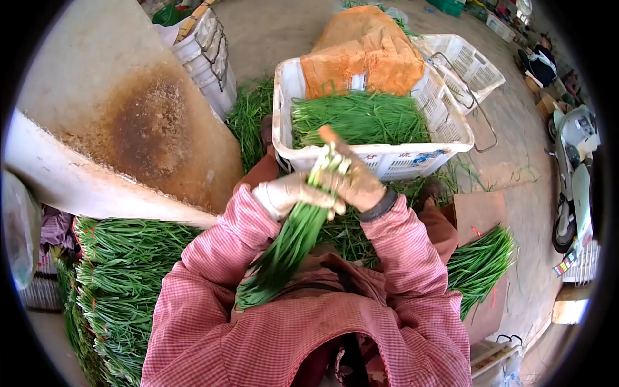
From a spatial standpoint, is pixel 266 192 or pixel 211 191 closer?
pixel 266 192

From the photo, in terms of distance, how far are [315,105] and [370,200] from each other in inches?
26.47

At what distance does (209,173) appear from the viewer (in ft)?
1.789

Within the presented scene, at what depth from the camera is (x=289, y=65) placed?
2.163 ft

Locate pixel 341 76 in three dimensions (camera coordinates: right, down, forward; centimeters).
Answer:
(16.1, -50.6, 71.6)

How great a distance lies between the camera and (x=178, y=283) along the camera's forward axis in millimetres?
216

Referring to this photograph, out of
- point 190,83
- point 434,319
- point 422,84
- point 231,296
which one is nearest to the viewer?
point 434,319

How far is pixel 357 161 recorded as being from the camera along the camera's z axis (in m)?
0.262

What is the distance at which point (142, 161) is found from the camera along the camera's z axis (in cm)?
27.0

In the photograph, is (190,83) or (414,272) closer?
(414,272)

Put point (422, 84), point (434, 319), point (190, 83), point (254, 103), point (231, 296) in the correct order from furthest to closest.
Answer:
point (254, 103), point (422, 84), point (190, 83), point (231, 296), point (434, 319)

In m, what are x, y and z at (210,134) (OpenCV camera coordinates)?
(-0.298, -0.196, 0.562)

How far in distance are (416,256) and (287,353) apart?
0.215m

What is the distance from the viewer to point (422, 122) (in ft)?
2.374

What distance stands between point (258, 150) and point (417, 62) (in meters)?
0.840

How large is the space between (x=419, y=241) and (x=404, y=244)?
2.9cm

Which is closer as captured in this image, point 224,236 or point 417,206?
point 224,236

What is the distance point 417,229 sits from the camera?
0.248m

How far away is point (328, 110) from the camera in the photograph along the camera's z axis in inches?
30.48

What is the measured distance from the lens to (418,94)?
73.9cm

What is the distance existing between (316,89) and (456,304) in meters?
0.889

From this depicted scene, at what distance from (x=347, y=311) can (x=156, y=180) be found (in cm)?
39.9

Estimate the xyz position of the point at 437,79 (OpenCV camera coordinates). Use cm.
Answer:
(54.8, -47.7, 56.7)
